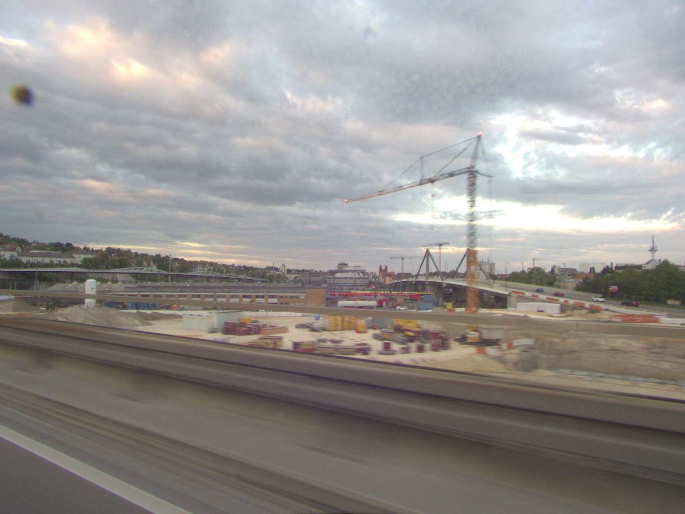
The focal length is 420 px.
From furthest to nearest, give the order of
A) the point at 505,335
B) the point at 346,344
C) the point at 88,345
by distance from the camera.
the point at 505,335 > the point at 346,344 > the point at 88,345

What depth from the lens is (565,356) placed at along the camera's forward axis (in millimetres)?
72858

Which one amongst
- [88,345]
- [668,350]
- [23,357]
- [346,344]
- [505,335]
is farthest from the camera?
[505,335]

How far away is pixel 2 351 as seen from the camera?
21.5 feet

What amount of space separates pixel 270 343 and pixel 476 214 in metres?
43.8

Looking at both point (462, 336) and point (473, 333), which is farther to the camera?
point (462, 336)

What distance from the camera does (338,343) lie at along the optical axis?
55861mm

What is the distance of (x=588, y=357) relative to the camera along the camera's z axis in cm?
7106

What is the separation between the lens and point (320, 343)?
4927 centimetres

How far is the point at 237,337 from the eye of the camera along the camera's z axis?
2407 inches

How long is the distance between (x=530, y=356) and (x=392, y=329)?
27130 mm

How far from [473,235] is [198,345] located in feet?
161

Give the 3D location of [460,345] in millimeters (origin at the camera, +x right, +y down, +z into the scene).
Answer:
(17976, 13021, 64177)

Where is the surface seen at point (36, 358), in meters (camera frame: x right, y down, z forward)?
(-4.36, 1.39, 5.95)

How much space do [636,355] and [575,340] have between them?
356 inches

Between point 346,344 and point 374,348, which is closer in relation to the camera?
point 346,344

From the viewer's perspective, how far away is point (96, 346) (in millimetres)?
4811

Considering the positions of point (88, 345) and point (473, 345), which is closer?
point (88, 345)

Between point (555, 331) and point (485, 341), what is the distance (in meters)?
18.1

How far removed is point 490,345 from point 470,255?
15381 mm

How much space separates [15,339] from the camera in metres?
5.87

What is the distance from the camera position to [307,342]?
163 ft

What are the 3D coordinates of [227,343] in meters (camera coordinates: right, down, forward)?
(-14.65, 10.57, 53.06)
